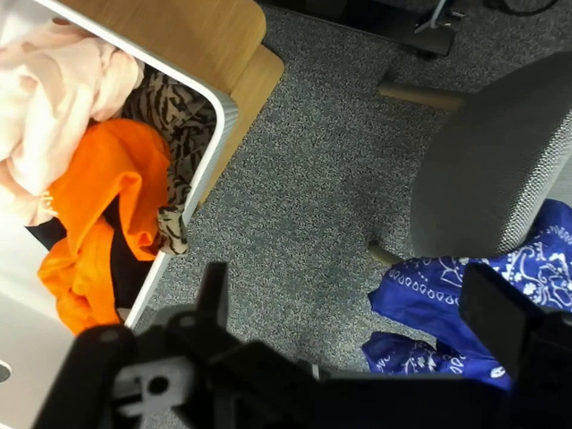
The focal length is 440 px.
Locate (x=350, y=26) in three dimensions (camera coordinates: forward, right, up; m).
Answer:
(1.026, 0.147, 0.436)

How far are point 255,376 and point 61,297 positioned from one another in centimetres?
40.2

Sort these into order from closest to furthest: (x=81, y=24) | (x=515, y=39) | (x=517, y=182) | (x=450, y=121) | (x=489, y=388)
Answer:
(x=489, y=388) < (x=81, y=24) < (x=517, y=182) < (x=450, y=121) < (x=515, y=39)

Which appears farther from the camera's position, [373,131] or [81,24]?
[373,131]

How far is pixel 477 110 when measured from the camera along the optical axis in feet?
2.031

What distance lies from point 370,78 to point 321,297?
60.0cm

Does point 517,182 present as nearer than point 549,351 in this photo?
No

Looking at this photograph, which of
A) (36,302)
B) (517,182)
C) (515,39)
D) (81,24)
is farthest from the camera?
(515,39)

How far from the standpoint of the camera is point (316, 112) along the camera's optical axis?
1.129 m

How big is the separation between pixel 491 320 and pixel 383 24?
1.010 metres

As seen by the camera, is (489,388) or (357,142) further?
(357,142)

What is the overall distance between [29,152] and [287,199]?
2.883 feet

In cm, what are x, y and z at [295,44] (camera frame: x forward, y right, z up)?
(108.9, 2.3, 42.2)

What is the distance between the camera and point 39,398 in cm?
44.6

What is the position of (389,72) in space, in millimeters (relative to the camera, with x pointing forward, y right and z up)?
(1103, 257, 353)

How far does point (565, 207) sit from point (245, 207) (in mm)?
861

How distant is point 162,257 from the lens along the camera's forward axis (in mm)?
351

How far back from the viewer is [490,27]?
3.530 feet

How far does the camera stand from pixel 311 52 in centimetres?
109.4

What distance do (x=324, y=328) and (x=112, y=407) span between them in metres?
1.222

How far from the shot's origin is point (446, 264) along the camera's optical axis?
384mm

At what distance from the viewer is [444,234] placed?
496 millimetres

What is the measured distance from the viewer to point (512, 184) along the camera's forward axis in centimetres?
36.9
